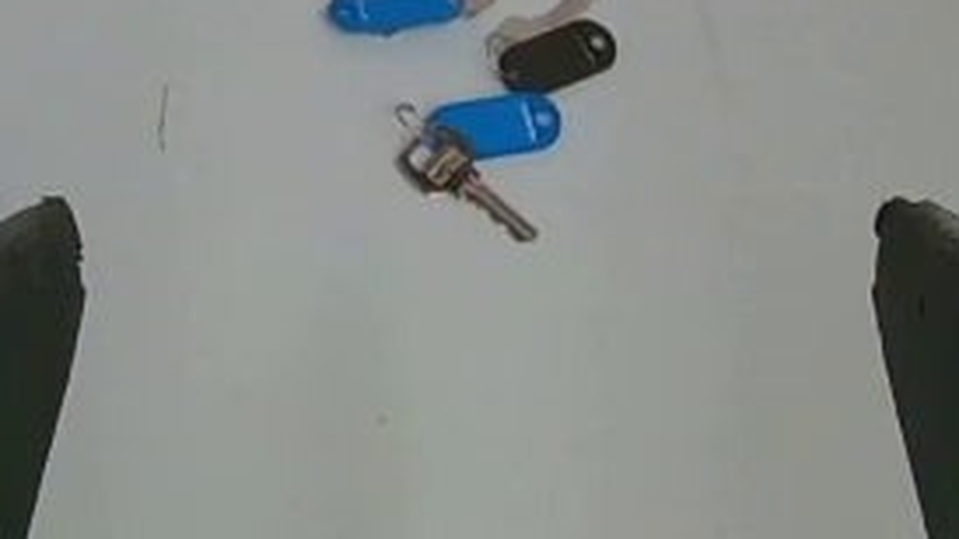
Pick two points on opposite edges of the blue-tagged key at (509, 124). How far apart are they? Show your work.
Real size ~ 3.7 cm
Edge pixels: (454, 132), (558, 118)
Size in the image = sqrt((558 - 454)**2 + (132 - 118)**2) = 105 px
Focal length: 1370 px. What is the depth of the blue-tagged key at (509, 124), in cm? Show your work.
Distance = focal length * real size / size in the image = 1370 * 3.7 / 105 = 48.3 cm
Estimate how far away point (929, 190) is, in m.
0.50
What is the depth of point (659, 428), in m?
0.42
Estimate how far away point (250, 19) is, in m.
0.47
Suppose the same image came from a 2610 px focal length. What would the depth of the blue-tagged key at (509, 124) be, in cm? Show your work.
Distance = focal length * real size / size in the image = 2610 * 3.7 / 105 = 92.0 cm
